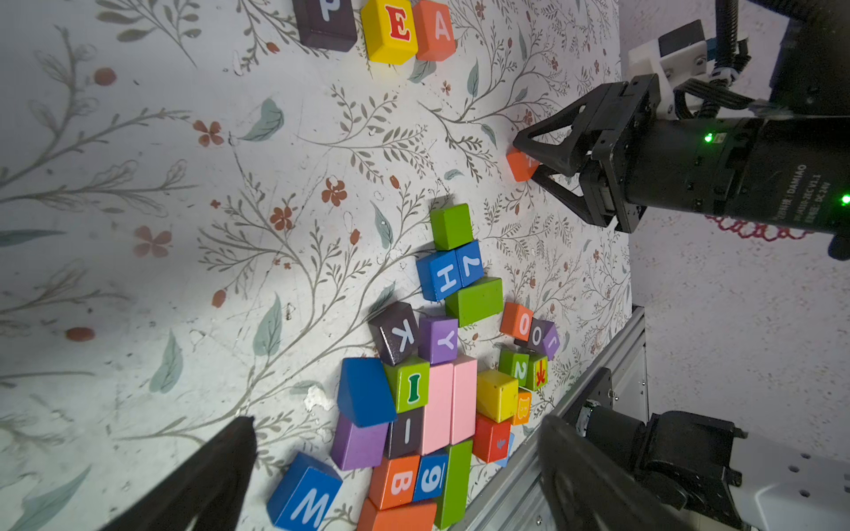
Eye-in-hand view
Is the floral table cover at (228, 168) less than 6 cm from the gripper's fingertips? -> no
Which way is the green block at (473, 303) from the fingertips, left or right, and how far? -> right 5 cm
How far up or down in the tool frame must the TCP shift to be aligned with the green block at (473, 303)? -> down 5 cm
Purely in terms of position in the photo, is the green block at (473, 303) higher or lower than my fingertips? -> higher
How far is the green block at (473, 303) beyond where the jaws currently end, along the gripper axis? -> 15 cm
